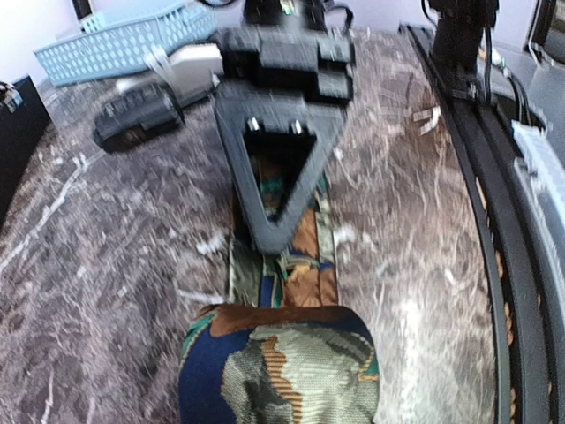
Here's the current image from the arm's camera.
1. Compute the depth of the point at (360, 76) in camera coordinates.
31.3 cm, roughly.
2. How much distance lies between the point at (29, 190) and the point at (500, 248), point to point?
40.5 cm
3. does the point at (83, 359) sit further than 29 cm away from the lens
No.
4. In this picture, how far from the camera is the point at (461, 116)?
I'd estimate 25.5 cm.
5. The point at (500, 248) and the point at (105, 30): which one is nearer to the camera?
the point at (500, 248)
